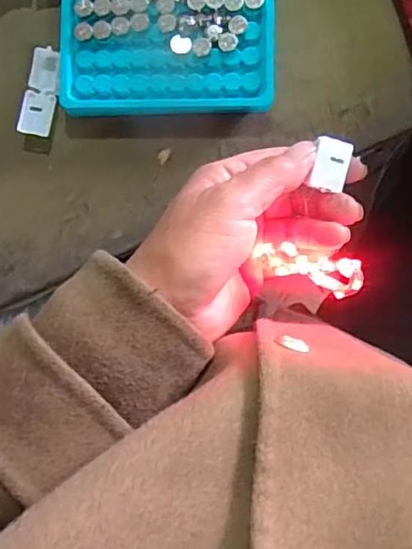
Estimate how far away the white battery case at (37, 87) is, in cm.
34.9
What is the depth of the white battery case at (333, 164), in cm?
28.8
